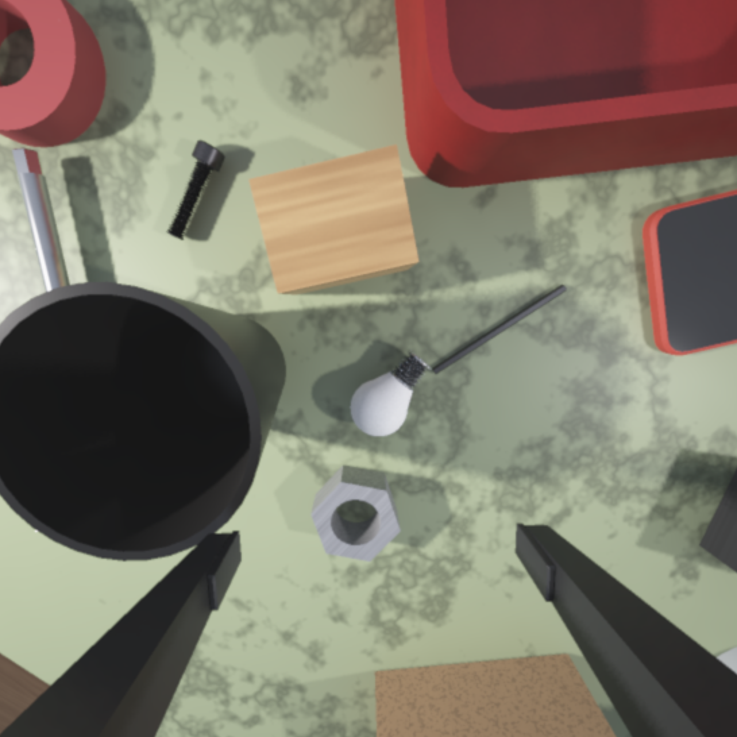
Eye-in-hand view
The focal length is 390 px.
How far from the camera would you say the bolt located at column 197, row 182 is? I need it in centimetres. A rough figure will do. 18 centimetres
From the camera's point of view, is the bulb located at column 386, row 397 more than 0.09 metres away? yes
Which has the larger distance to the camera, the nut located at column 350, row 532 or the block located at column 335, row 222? the nut
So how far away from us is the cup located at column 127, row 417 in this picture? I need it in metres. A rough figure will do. 0.16 metres
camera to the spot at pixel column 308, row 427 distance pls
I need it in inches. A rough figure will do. 8 inches
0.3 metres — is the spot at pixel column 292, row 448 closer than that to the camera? yes
